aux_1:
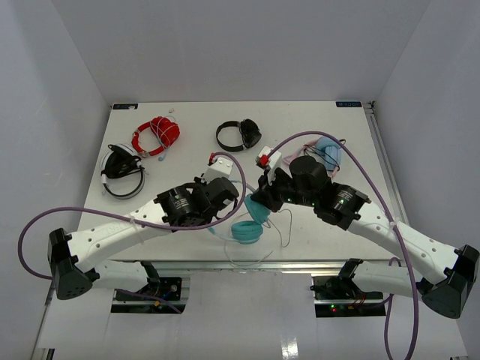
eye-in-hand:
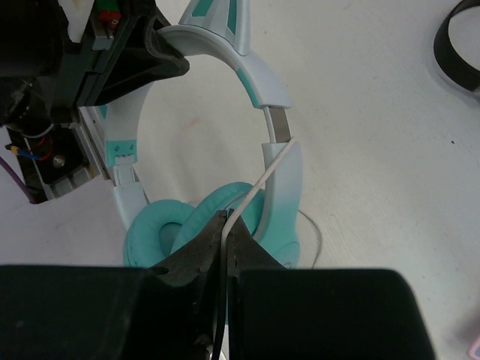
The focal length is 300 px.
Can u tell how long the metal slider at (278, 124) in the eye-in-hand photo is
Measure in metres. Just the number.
0.019

